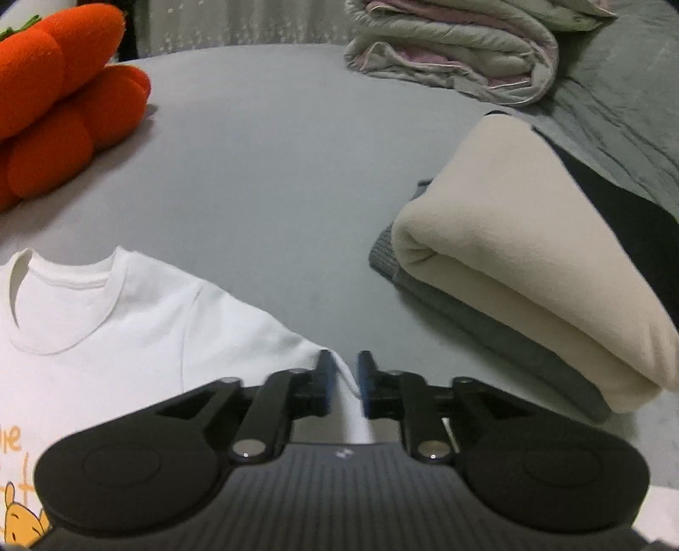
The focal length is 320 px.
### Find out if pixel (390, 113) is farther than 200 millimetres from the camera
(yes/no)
Yes.

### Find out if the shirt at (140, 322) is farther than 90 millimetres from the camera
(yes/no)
Yes.

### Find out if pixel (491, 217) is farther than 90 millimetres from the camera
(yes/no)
Yes.

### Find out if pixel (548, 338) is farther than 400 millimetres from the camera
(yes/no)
No.

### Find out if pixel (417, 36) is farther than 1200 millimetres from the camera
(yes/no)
No.

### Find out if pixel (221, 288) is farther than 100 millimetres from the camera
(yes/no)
Yes.

